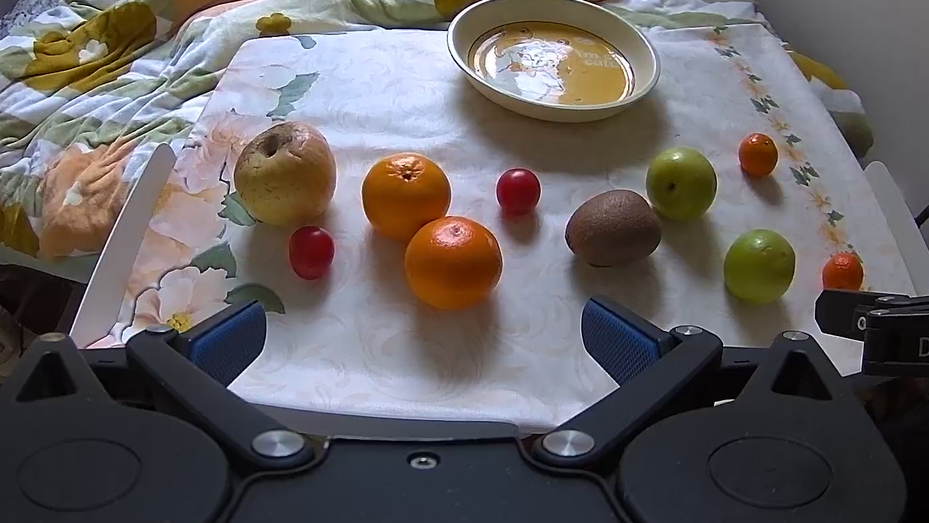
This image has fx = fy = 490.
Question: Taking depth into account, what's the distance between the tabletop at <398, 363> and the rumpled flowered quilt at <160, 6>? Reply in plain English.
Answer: About 95.1 cm, straight-line.

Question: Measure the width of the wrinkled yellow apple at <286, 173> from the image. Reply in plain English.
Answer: My estimate is 6.9 cm.

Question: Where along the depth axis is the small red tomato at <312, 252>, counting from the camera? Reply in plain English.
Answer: That's 30.3 cm.

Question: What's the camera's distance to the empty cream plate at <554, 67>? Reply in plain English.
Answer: I'd say 44.7 cm.

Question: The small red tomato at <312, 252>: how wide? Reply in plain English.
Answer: That'd be about 3.0 cm.

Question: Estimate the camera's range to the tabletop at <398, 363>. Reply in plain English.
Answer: Its depth is about 27.3 cm.

